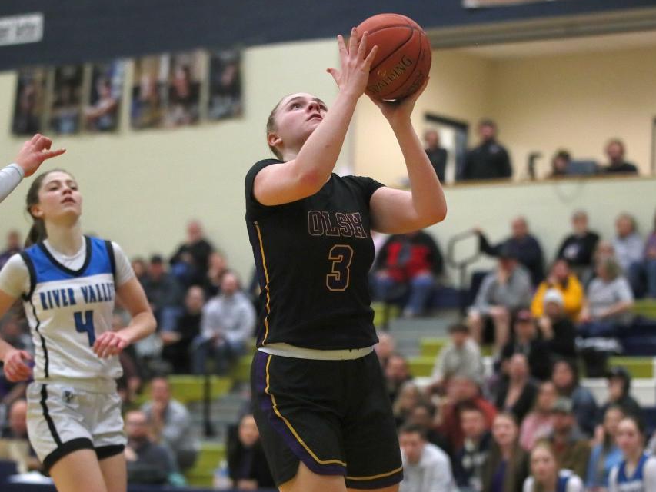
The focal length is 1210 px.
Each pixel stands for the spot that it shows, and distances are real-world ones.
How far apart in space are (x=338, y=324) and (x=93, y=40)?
15.6 meters

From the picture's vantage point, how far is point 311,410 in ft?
13.5

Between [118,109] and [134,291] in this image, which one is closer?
[134,291]

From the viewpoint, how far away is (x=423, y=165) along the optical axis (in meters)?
4.30

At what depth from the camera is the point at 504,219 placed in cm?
1578

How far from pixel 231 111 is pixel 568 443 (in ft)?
29.4

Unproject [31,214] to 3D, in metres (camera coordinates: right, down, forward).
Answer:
(-1.36, -0.14, 5.58)

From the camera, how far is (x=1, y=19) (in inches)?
775

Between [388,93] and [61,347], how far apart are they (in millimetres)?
2077

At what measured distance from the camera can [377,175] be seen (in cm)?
1692

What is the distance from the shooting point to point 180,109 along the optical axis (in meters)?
17.9

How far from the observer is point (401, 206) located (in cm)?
442

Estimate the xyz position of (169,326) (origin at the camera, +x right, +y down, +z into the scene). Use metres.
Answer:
(-2.00, 1.01, 15.29)

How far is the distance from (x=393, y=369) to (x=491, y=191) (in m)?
4.66

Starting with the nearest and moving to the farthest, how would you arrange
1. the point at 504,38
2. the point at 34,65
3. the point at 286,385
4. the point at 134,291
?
the point at 286,385
the point at 134,291
the point at 504,38
the point at 34,65

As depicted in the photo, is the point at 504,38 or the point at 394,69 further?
the point at 504,38

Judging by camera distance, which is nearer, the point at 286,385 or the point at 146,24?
the point at 286,385

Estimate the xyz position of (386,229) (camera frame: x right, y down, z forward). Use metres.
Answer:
(0.22, -0.06, 4.53)

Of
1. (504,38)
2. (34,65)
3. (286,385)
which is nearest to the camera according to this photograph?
(286,385)

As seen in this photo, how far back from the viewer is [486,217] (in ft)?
52.1

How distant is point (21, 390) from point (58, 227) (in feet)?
29.0

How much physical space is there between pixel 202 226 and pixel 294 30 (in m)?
3.11

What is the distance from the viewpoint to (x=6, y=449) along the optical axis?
12.0 metres
